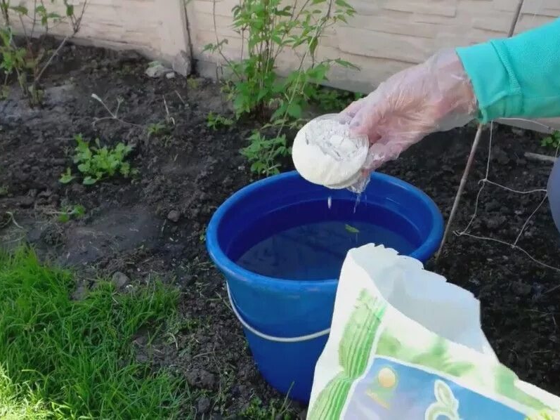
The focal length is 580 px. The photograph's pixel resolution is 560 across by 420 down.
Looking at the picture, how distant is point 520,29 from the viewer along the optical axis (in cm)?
204

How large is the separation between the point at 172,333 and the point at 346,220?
21.9 inches

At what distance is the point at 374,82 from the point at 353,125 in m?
1.30

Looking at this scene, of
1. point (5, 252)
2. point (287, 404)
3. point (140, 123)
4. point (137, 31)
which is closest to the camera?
point (287, 404)

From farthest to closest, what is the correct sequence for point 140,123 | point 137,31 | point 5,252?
1. point 137,31
2. point 140,123
3. point 5,252

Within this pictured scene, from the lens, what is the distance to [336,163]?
1120mm

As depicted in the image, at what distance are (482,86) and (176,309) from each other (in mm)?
1018

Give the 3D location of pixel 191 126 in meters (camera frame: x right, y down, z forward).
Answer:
(-0.36, -0.34, 2.35)

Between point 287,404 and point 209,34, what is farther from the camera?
point 209,34

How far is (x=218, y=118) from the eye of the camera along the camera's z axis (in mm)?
2323

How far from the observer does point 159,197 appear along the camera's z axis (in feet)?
6.66

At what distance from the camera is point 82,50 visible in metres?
3.01

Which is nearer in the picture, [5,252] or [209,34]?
[5,252]

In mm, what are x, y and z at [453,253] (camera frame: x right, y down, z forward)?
(522, 132, 1722)

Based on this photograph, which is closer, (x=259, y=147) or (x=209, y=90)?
(x=259, y=147)

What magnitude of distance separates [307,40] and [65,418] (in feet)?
4.71

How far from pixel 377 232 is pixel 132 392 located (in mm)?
729

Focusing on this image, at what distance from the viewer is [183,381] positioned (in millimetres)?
1442

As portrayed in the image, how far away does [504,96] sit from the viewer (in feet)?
3.39

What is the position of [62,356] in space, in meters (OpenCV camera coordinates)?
(-0.55, 0.37, 1.49)

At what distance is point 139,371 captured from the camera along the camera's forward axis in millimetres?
1471

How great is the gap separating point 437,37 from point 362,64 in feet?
1.08

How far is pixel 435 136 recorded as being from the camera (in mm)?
2195
